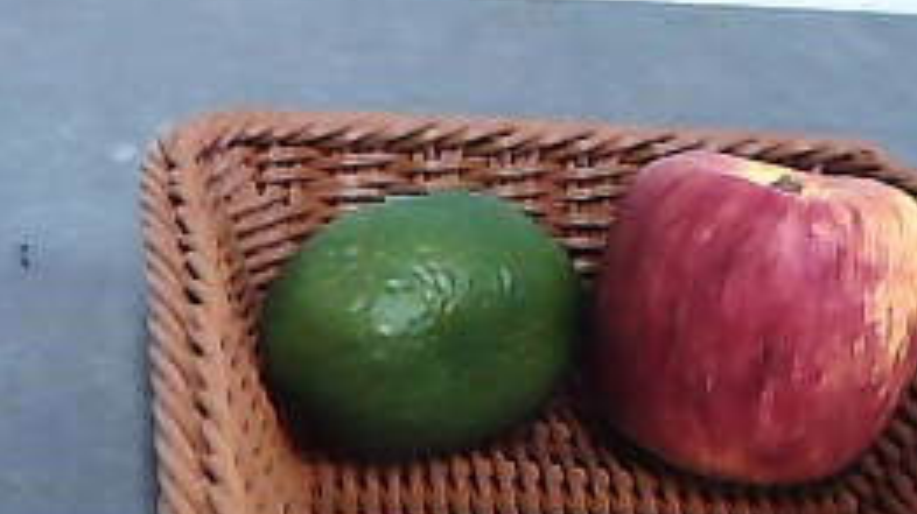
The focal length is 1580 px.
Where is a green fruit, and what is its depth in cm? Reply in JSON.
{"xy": [418, 326], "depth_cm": 33.4}
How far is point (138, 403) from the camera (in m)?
0.40
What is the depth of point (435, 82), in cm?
62.1
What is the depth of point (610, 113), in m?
0.61
